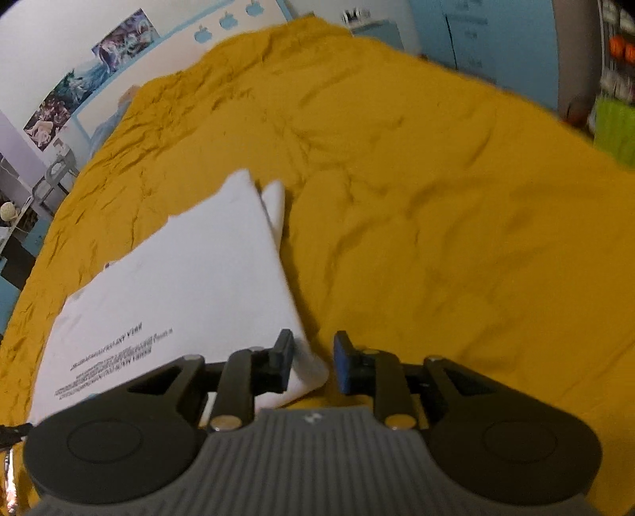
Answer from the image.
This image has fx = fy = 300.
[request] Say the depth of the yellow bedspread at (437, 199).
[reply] 0.226 metres
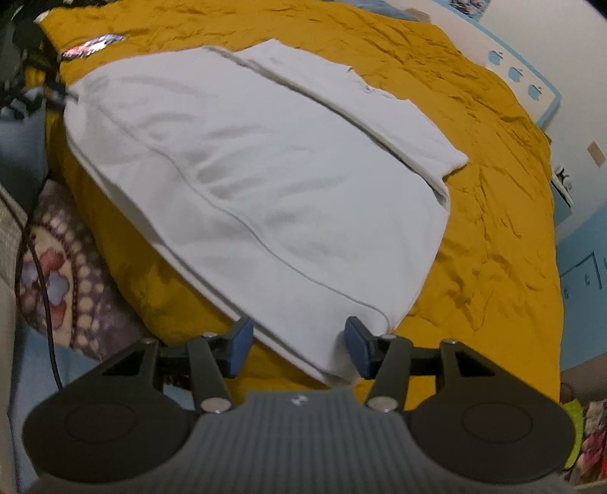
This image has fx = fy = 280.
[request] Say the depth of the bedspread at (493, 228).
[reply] 0.390 metres
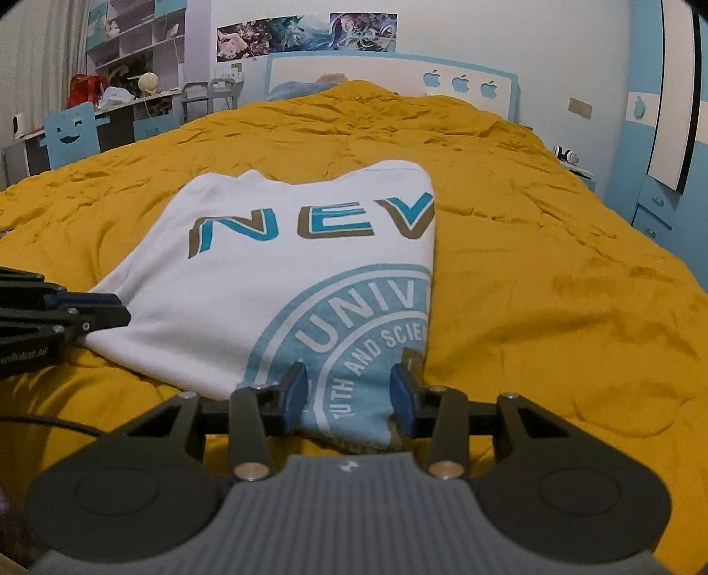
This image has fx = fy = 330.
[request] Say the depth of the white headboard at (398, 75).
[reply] 1.603 metres
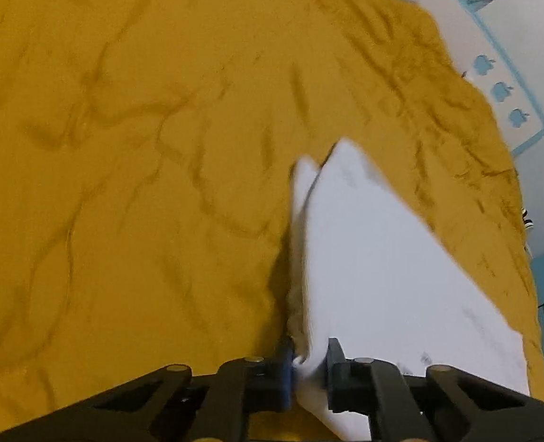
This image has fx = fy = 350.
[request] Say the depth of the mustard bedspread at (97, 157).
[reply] 0.182 metres
